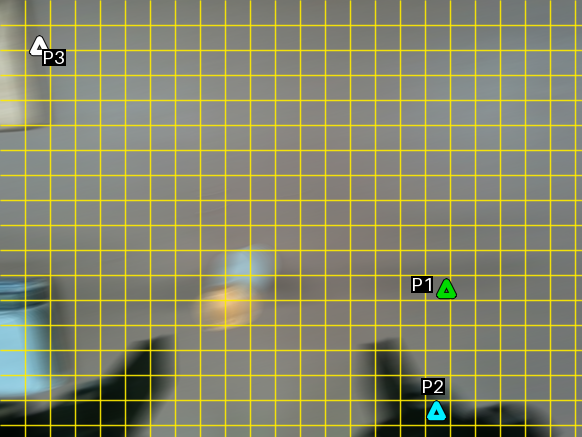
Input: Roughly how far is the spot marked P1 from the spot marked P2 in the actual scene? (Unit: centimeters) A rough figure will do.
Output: 53
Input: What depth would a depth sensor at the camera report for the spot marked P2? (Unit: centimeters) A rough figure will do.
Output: 10
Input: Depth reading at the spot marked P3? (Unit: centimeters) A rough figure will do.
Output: 52
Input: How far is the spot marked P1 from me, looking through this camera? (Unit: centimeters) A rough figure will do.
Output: 58
